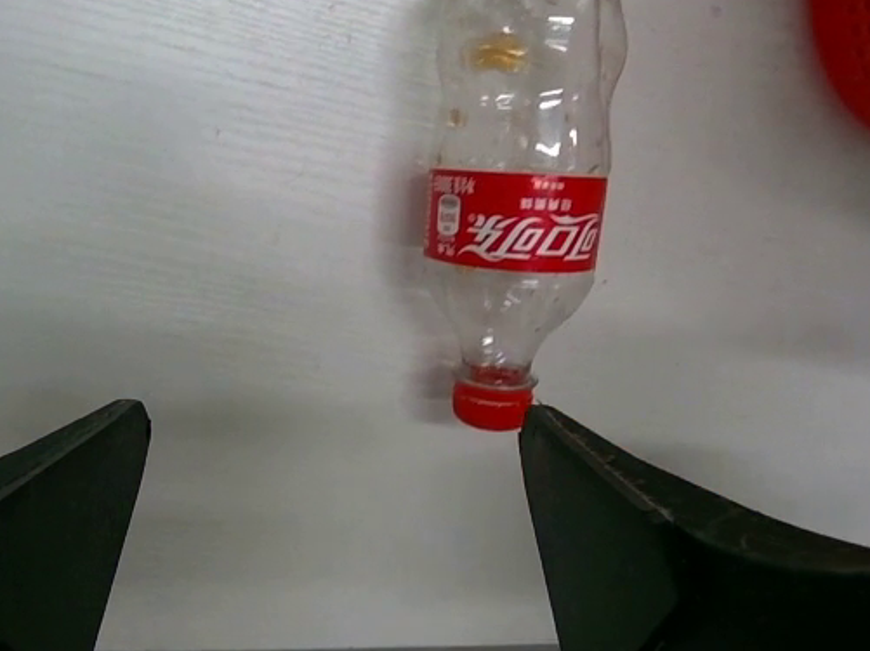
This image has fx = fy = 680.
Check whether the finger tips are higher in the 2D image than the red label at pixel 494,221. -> no
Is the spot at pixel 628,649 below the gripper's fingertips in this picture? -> yes
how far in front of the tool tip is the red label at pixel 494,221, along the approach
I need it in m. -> about 0.084 meters
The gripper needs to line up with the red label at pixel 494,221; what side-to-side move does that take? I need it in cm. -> 4.8 centimeters to the right
